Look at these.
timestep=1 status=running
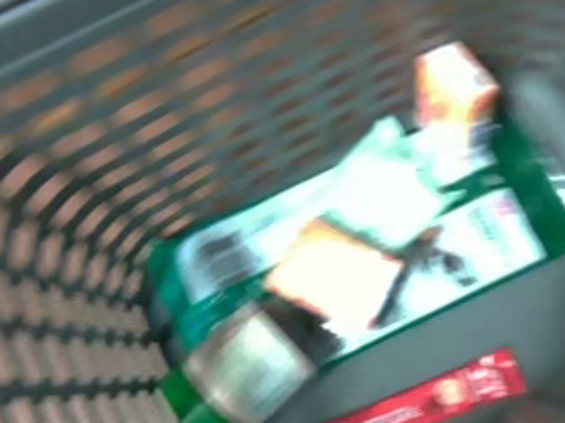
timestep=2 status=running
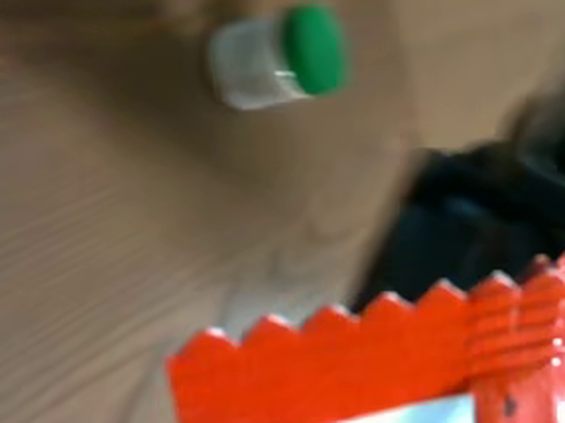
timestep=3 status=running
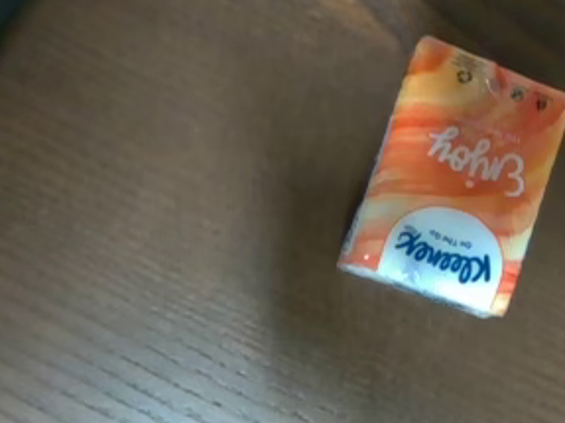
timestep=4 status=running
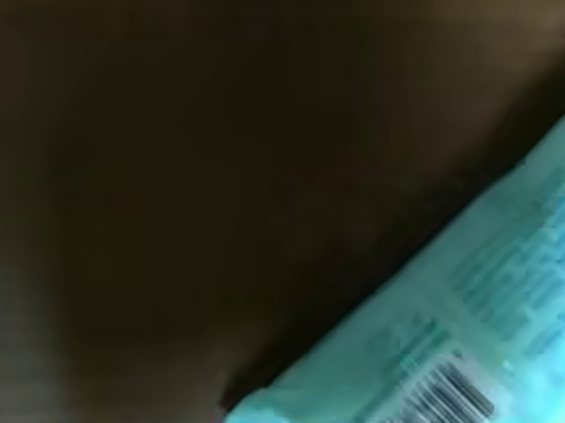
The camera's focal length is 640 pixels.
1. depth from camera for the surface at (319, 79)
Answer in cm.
12.8 centimeters
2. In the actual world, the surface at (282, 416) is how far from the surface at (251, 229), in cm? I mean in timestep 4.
3.6 centimeters
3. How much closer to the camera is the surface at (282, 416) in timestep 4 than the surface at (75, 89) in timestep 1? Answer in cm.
19.4 centimeters
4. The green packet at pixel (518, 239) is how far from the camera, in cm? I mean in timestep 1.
45.6 centimeters
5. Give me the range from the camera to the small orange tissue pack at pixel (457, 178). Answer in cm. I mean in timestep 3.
18.7 centimeters
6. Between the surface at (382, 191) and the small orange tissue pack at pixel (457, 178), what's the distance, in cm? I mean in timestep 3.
2.3 centimeters
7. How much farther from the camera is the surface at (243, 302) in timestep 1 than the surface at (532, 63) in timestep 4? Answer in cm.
34.1 centimeters
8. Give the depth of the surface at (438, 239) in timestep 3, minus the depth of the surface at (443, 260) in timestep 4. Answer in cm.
7.1 centimeters
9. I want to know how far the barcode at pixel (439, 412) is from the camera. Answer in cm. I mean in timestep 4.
11.0 centimeters
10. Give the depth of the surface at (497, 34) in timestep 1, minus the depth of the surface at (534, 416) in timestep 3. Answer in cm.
22.6 centimeters
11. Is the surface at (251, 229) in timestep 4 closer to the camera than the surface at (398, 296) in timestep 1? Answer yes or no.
Yes
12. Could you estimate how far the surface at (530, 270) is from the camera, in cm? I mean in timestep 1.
45.0 centimeters
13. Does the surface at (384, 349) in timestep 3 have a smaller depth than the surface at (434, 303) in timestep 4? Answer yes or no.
No
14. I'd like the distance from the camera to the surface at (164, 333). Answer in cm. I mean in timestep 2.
42.9 centimeters
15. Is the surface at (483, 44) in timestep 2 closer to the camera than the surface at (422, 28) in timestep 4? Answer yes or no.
No
